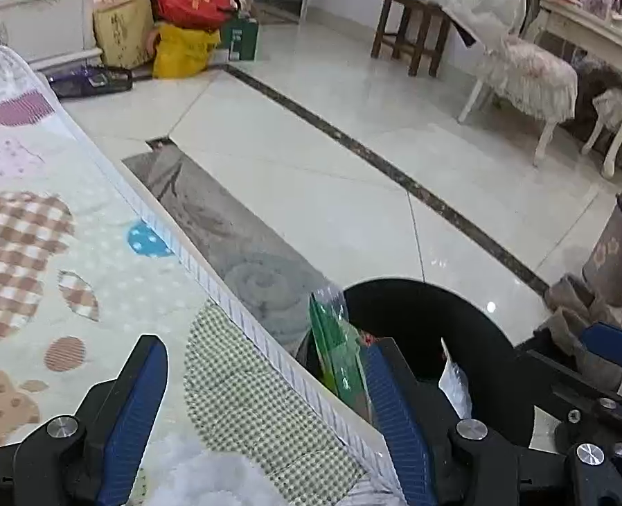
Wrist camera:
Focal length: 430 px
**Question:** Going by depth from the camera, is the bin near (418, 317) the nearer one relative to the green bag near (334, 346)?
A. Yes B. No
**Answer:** B

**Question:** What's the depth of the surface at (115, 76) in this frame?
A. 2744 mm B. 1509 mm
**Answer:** B

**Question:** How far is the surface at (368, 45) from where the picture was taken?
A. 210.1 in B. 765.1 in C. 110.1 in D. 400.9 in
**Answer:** C

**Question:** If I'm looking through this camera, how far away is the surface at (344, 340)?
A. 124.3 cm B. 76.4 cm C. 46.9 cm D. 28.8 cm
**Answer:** D

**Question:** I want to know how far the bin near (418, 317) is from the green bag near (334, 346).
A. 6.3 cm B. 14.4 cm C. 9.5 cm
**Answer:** B

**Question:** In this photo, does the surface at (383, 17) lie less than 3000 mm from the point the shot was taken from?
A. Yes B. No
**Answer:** A

